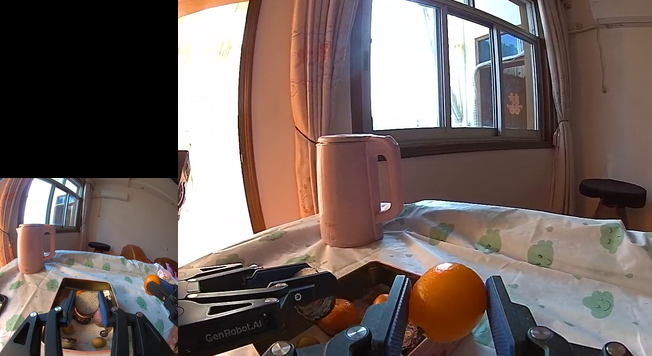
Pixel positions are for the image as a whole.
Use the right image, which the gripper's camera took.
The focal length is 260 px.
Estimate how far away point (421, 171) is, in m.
1.43
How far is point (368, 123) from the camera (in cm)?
123.2
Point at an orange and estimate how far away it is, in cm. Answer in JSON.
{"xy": [448, 303], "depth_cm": 10.5}
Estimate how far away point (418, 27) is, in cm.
129.6
